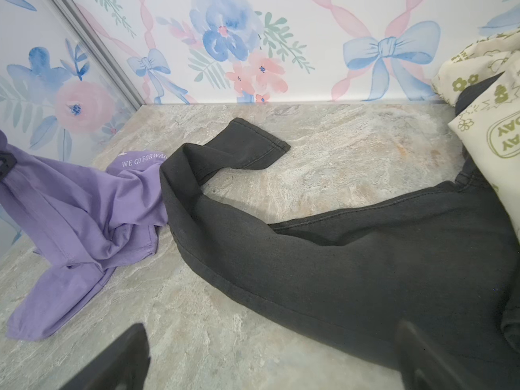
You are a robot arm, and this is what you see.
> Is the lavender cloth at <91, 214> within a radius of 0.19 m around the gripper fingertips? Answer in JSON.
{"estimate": false}
